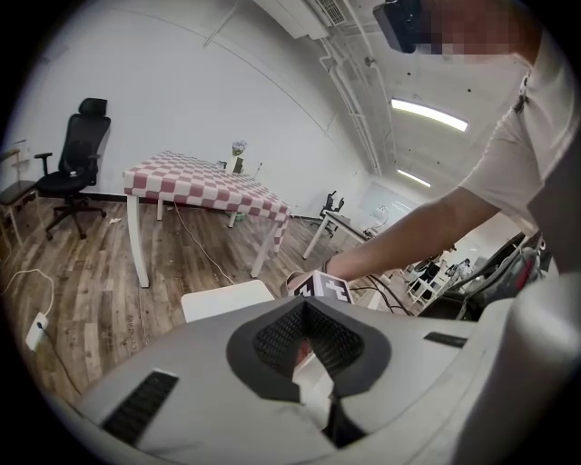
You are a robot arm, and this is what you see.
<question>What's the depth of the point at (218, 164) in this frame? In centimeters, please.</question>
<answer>107.8 cm</answer>
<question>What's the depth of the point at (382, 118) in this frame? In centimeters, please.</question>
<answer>256.2 cm</answer>
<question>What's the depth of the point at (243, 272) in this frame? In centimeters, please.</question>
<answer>119.3 cm</answer>
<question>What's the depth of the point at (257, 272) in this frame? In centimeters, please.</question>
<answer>117.7 cm</answer>
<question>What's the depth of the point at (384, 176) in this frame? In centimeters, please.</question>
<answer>481.0 cm</answer>
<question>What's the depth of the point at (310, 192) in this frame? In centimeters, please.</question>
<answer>314.7 cm</answer>
